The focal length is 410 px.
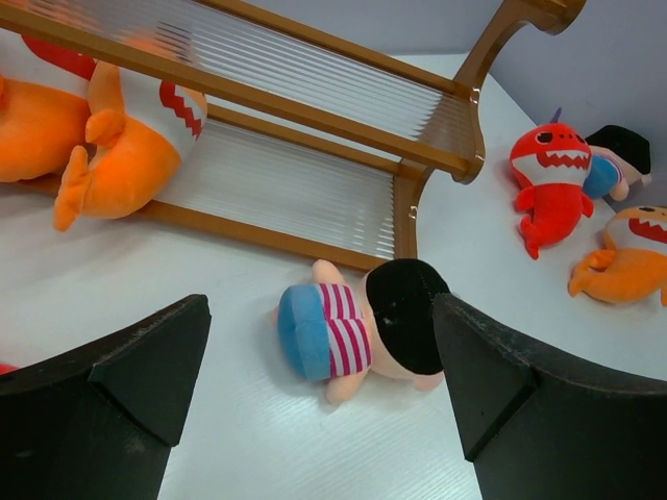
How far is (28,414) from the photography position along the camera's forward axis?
0.064 m

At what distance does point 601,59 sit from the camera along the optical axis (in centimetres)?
72.1

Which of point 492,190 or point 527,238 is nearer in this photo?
point 527,238

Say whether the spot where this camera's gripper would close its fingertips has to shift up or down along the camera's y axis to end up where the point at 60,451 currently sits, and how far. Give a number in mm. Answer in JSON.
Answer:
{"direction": "down", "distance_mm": 18}

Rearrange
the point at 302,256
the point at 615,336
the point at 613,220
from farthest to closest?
1. the point at 613,220
2. the point at 615,336
3. the point at 302,256

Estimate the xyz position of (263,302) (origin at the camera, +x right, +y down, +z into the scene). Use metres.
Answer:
(-0.074, 0.047, 0.412)

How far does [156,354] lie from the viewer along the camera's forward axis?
108 millimetres

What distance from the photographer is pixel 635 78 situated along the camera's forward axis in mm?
691

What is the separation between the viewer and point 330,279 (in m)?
0.403

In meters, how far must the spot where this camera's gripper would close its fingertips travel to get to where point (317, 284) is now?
0.231

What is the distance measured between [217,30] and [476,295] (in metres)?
0.413

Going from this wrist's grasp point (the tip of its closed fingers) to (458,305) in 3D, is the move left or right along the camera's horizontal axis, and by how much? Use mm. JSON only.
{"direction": "right", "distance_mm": 43}

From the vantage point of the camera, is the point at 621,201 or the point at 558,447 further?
the point at 621,201

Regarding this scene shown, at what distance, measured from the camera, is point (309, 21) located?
62.4cm

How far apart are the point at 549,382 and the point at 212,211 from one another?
41.4cm

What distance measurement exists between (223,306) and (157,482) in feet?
0.966

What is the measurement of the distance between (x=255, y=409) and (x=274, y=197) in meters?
0.241

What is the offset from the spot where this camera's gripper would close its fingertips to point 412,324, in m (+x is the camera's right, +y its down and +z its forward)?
(0.070, 0.042, 0.199)

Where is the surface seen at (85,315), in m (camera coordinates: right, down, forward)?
(-0.218, 0.051, 0.351)

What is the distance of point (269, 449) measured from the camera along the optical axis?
343 millimetres

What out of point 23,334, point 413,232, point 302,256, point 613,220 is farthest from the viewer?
point 613,220

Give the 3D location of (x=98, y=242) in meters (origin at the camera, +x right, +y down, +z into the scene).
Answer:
(-0.229, -0.013, 0.389)

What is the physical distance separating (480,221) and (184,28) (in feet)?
1.449

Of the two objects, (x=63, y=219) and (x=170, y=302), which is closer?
(x=63, y=219)

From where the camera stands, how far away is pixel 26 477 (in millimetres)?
66

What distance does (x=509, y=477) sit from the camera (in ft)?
0.288

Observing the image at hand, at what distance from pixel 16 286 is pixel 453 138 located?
42.1cm
